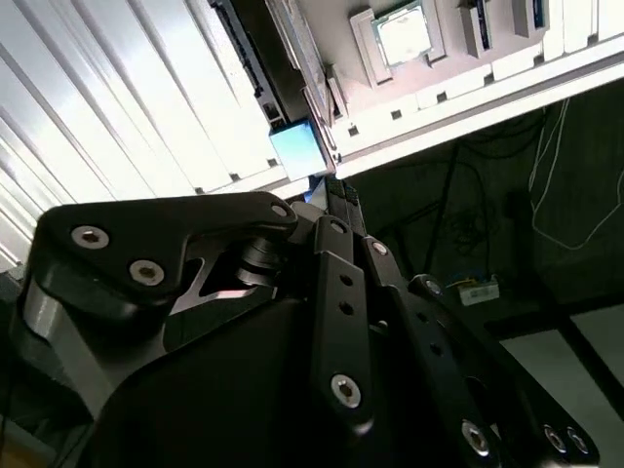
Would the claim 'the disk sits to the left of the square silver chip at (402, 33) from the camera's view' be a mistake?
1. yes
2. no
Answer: 2
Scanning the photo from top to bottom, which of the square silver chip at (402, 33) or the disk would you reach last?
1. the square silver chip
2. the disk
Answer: 2
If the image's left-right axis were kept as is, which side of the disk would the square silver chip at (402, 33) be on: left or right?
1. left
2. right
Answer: 2
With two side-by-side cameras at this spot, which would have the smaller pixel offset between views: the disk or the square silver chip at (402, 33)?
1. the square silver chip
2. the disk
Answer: 1
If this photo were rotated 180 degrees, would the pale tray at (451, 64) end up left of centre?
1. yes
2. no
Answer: 1
